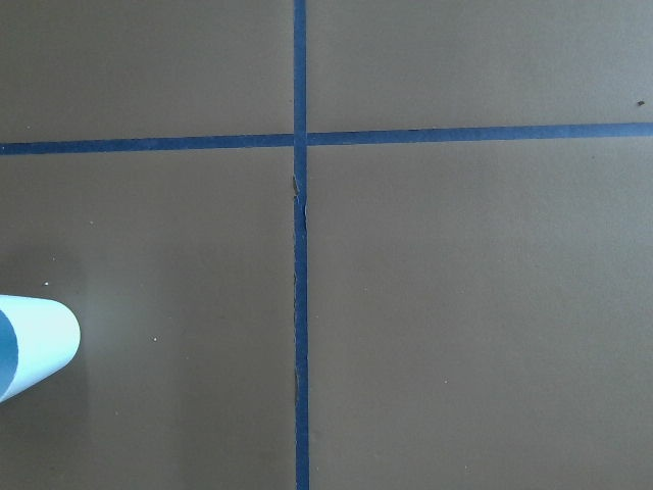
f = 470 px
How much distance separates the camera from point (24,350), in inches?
I'd say 11.7 in.
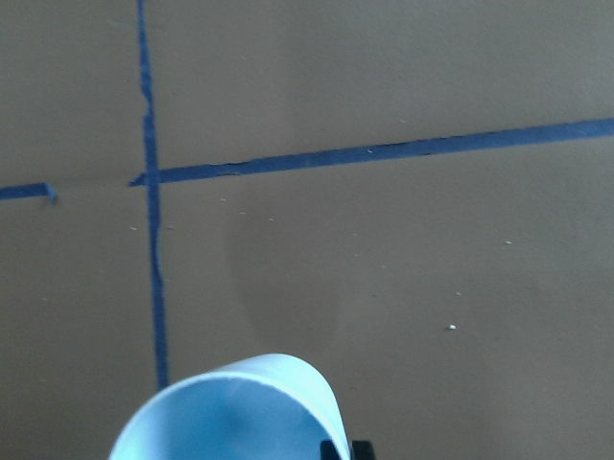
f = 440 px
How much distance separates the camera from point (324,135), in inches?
I'd say 11.4 in.
